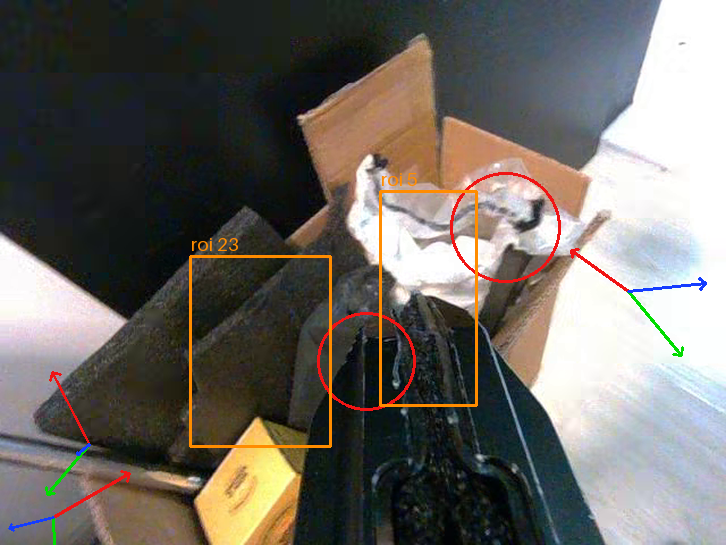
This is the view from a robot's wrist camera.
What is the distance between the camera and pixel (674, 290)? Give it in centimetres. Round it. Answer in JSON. {"value_cm": 74}
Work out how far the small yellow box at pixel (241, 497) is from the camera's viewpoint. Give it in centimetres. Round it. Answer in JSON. {"value_cm": 39}
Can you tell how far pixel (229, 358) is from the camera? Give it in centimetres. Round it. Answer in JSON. {"value_cm": 39}
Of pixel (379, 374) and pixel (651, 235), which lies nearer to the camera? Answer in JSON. {"value": "pixel (379, 374)"}
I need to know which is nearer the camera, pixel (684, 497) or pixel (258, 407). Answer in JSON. {"value": "pixel (258, 407)"}
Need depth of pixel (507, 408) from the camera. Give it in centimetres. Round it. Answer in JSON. {"value_cm": 7}
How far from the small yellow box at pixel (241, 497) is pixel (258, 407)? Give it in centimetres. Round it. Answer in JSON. {"value_cm": 8}
